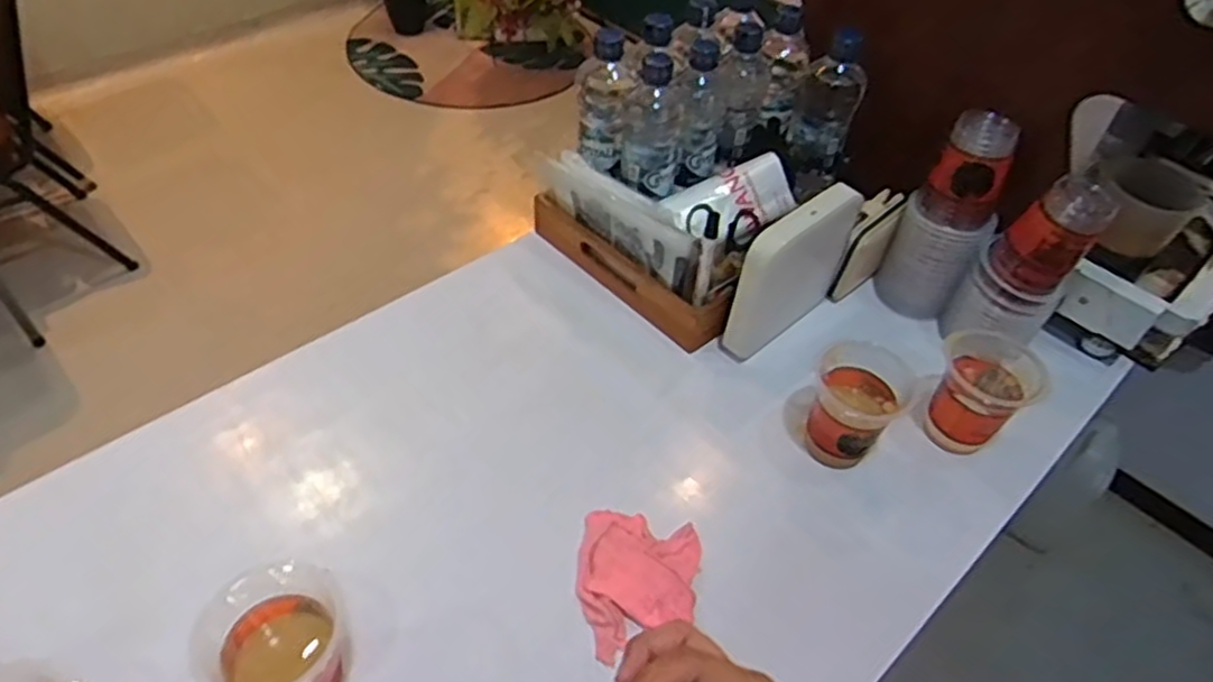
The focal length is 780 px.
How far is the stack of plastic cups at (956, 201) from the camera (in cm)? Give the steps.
Opposite edges: (1008, 118), (890, 309)
Actual size: about 24.0 cm
Size in the image = sqrt((1008 - 890)^2 + (309 - 118)^2) = 225 px
Distance = focal length * actual size / size in the image = 780 * 24.0 / 225 = 83.2 cm
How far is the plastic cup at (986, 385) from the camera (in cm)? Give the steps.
Opposite edges: (932, 392), (1045, 392)
Actual size: about 10.8 cm
Size in the image = 1045 - 932 = 113 px
Distance = focal length * actual size / size in the image = 780 * 10.8 / 113 = 74.5 cm
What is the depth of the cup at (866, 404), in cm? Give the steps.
Opposite edges: (870, 343), (840, 469)
Actual size: about 12.2 cm
Size in the image = sqrt((870 - 840)^2 + (469 - 343)^2) = 130 px
Distance = focal length * actual size / size in the image = 780 * 12.2 / 130 = 73.2 cm
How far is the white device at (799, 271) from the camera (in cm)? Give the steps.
Opposite edges: (834, 184), (745, 360)
Actual size: about 20.5 cm
Size in the image = sqrt((834 - 745)^2 + (360 - 184)^2) = 197 px
Distance = focal length * actual size / size in the image = 780 * 20.5 / 197 = 81.2 cm
